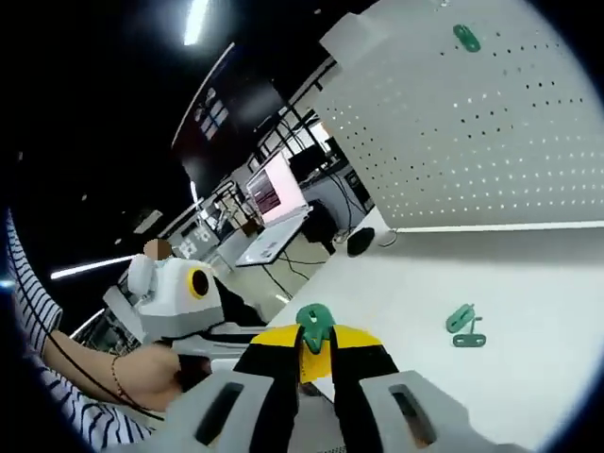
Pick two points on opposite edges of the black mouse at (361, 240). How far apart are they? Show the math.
True span ≈ 9.1 cm
Edge pixels: (347, 251), (374, 231)
Span in the image = √((374 - 347)² + (251 - 231)²) = 34 px
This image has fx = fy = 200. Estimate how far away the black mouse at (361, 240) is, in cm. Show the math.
Distance = focal length × true span / span in the image = 200 × 9.1 / 34 = 53.5 cm
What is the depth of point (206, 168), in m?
0.731
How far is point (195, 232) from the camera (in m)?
4.934
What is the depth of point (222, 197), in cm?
458.1
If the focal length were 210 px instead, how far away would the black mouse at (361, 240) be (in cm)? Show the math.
Distance = focal length × true span / span in the image = 210 × 9.1 / 34 = 56.2 cm
